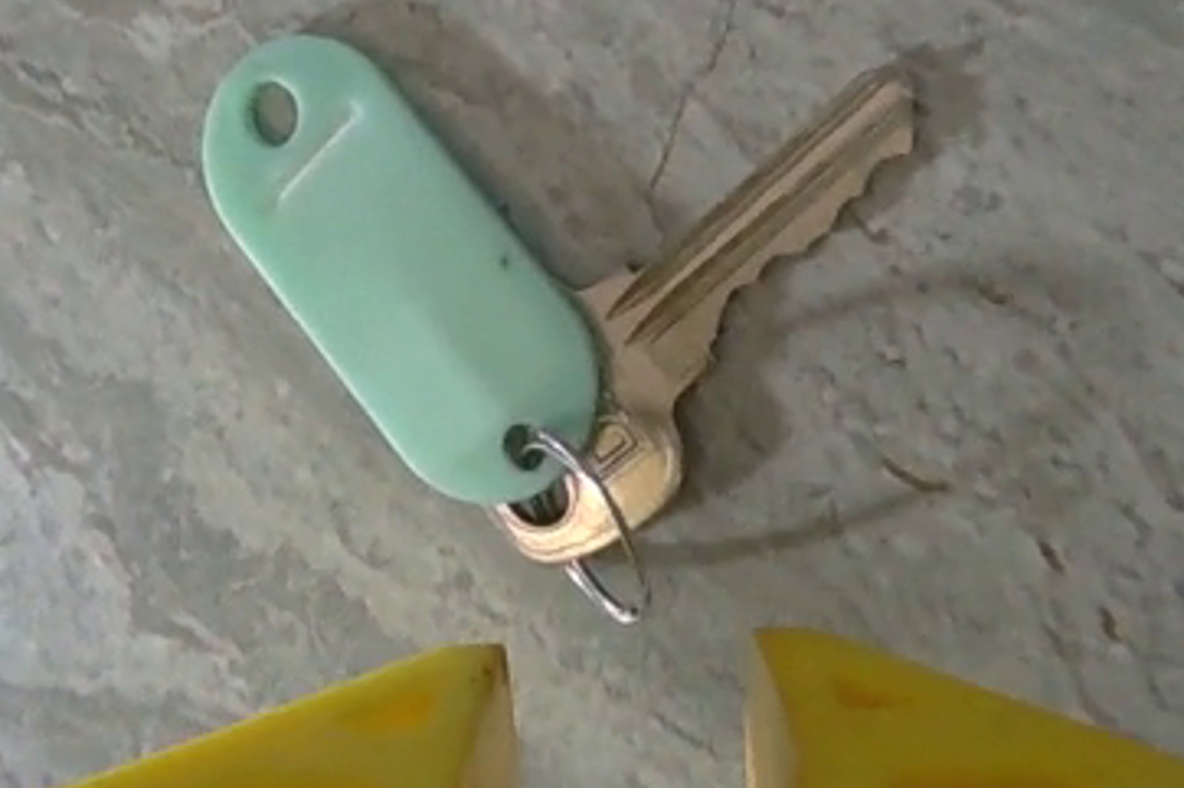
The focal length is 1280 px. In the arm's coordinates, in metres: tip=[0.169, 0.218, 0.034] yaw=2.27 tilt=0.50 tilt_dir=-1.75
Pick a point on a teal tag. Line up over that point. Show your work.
Teal tag: pixel (400, 266)
Spot straight below the gripper: (706, 603)
Gap right in the image ≈ -0.027 m
Gap up in the image ≈ 0.030 m
Image right, in the arm's axes = (cos(yaw), sin(yaw)) = (cos(2.27), sin(2.27)) = (-0.644, 0.765)
Image up, in the arm's axes = (-sin(yaw), cos(yaw)) = (-0.765, -0.644)
Move = gap right × image right + gap up × image up = -0.027 × (-0.644, 0.765) + 0.030 × (-0.765, -0.644) = (-0.006, -0.040) m
Target = tip + move = (0.169, 0.218) + (-0.006, -0.040) = (0.163, 0.178) m
Distance to move = √((-0.006)² + (-0.040)²) = 0.040 m
Already lined up (within 0.02 m)? 0.040 ≥ 0.02, so no
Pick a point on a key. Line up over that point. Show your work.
Key: pixel (760, 227)
Spot straight below the gripper: (706, 603)
Gap right in the image ≈ 0.006 m
Gap up in the image ≈ 0.033 m
Image right, in the arm's axes = (cos(yaw), sin(yaw)) = (cos(2.27), sin(2.27)) = (-0.644, 0.765)
Image up, in the arm's axes = (-sin(yaw), cos(yaw)) = (-0.765, -0.644)
Move = gap right × image right + gap up × image up = 0.006 × (-0.644, 0.765) + 0.033 × (-0.765, -0.644) = (-0.029, -0.017) m
Target = tip + move = (0.169, 0.218) + (-0.029, -0.017) = (0.140, 0.201) m
Distance to move = √((-0.029)² + (-0.017)²) = 0.034 m
Already lined up (within 0.02 m)? 0.034 ≥ 0.02, so no
